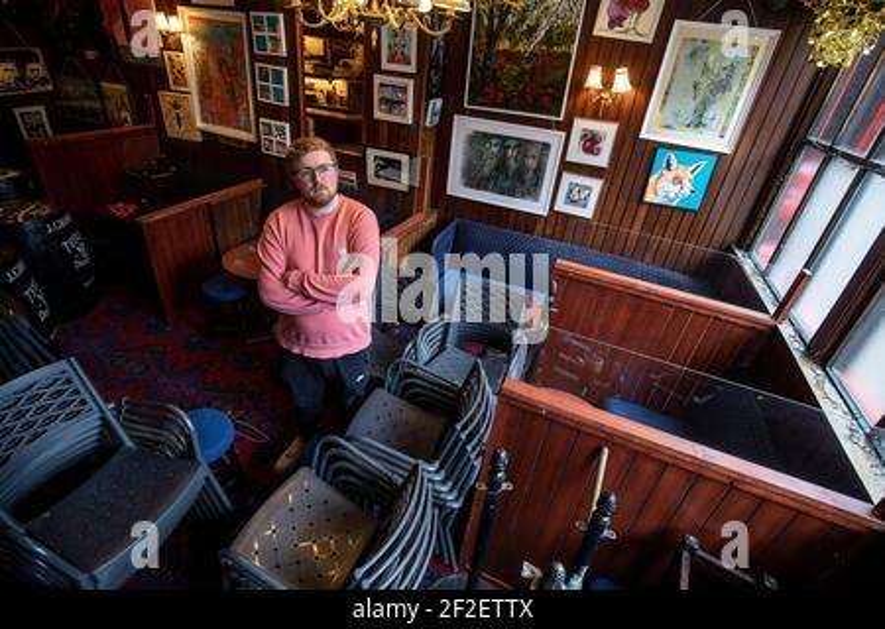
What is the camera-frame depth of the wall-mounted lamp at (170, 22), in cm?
461.3
